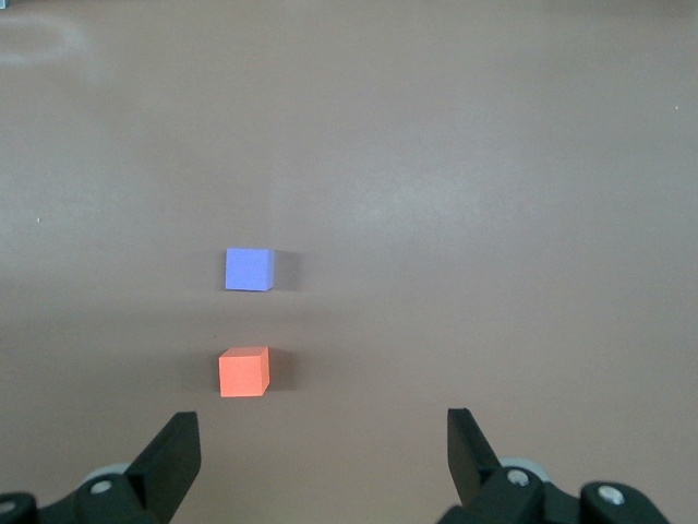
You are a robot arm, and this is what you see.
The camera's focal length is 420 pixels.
Give an estimate of the distance between the blue block seen at (248, 266) and the orange block seen at (243, 366).
14.7cm
Set the gripper width for the blue block seen at (248, 266): how wide is it?
6.8cm
